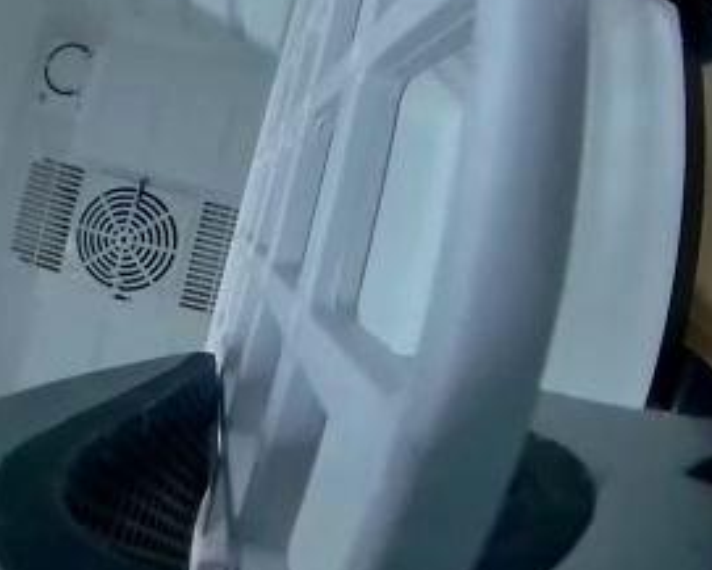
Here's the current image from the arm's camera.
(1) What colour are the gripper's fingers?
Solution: Black or very dark
(2) does the spot at pixel column 261, row 66 sit further than 68 cm away from the lens
Solution: No.
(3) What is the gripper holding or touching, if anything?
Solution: It seems to be holding a pale plastic piece with rectangular openings.
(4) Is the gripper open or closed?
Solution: Partly open, around an object
(5) depth of the round fan grille at pixel column 127, row 235
A rough figure will do.
Solution: 27 cm.
(6) Report the point-to-point distance between the spot at pixel column 11, row 337 and the spot at pixel column 261, row 66. A rough figure will do.
Solution: 31 cm.
